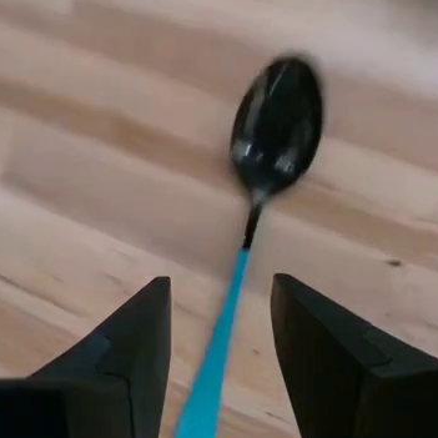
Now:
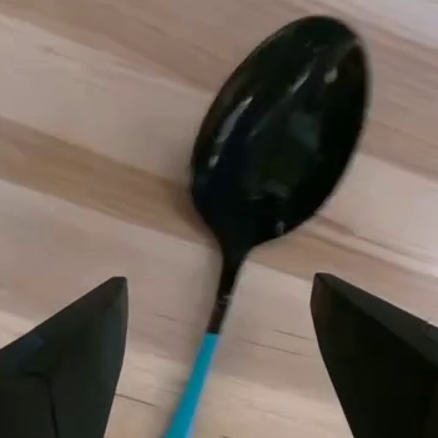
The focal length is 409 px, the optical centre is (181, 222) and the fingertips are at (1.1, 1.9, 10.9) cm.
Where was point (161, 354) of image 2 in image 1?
[208, 273]
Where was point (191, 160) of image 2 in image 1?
[230, 141]
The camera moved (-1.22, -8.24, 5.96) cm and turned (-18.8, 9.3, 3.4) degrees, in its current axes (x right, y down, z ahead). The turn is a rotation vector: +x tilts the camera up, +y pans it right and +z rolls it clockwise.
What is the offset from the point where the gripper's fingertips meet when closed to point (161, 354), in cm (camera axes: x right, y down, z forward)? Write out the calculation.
Match in image 1: (208, 273)
Lens distortion: small
Without the rotation = (208, 273) rotated by (18.8, -9.3, -3.4) degrees = (140, 137)
Parallax in y = 137 - 354 = -217 px
Pixels from centre = 137 - 222 = -85 px
Depth = (focal length · move down - pixels from centre · move ahead) / parallax = (409 · (-8.24) - (-85) · 5.96) / (-217) = (-3370.16 - (-506.6)) / (-217) = -2863.56 / (-217) = 13.2 cm
Right of the camera = (x - centre x) · depth / focal length = (161 - 181) · 13.2 / 409 = -0.6 cm
Down from the camera = (y - centre y) · depth / focal length = (354 - 222) · 13.2 / 409 = 4.3 cm
Offset = (right, down, depth) - fingertips = (-0.6, 4.3, 13.2) - (1.1, 1.9, 10.9) = (-1.7, 2.4, 2.3) cm
Would the fingertips close on that exact spot? no
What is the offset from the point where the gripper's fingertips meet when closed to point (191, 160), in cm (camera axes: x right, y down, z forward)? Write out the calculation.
Match in image 1: (230, 141)
Lens distortion: small
Without the rotation = (230, 141) rotated by (18.8, -9.3, -3.4) degrees = (155, -15)
Parallax in y = -15 - 160 = -175 px
Pixels from centre = -15 - 222 = -237 px
Depth = (focal length · move down - pixels from centre · move ahead) / parallax = (409 · (-8.24) - (-237) · 5.96) / (-175) = (-3370.16 - (-1412.52)) / (-175) = -1957.64 / (-175) = 11.2 cm
Right of the camera = (x - centre x) · depth / focal length = (191 - 181) · 11.2 / 409 = 0.3 cm
Down from the camera = (y - centre y) · depth / focal length = (160 - 222) · 11.2 / 409 = -1.7 cm
Offset = (right, down, depth) - fingertips = (0.3, -1.7, 11.2) - (1.1, 1.9, 10.9) = (-0.8, -3.6, 0.3) cm
Would the fingertips close on that exact spot? no
